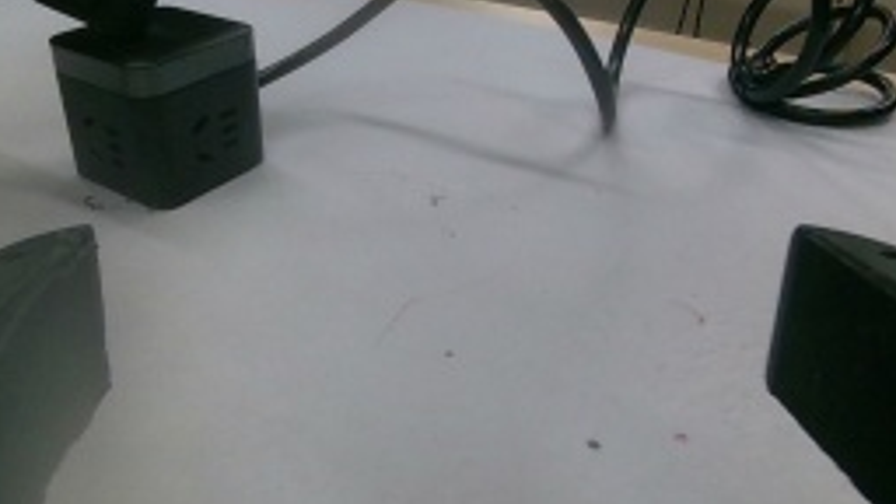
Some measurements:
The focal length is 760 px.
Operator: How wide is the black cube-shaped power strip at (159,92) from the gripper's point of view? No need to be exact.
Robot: I'd estimate 7 centimeters.
